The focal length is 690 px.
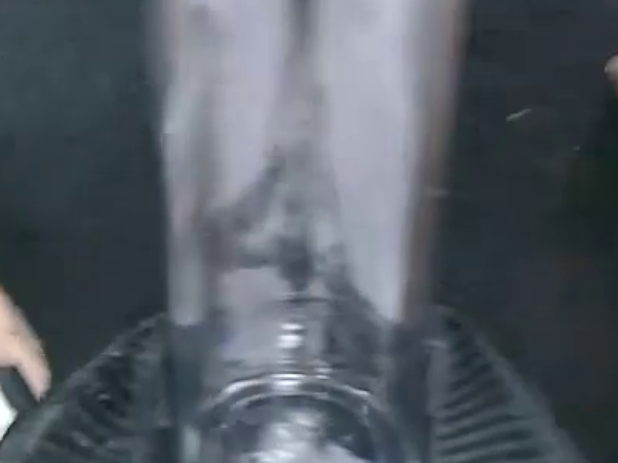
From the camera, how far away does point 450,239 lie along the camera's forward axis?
0.160 meters

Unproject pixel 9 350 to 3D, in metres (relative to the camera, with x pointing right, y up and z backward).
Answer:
(-0.071, -0.028, -0.163)

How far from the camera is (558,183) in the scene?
6.27 inches

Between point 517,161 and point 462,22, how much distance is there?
3.4 centimetres

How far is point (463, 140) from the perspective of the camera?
0.159 meters

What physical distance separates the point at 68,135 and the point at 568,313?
0.122m

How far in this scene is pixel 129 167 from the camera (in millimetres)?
160

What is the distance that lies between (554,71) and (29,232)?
12.5cm

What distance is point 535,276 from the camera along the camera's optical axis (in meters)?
0.160

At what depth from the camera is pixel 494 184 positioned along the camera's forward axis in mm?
159

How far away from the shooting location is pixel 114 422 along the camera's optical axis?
124 mm

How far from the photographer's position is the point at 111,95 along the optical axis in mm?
160

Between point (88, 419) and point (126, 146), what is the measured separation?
0.066 m

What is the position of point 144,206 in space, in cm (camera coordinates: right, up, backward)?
(-3.8, 0.6, -16.1)

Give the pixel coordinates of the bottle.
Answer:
[293,195]
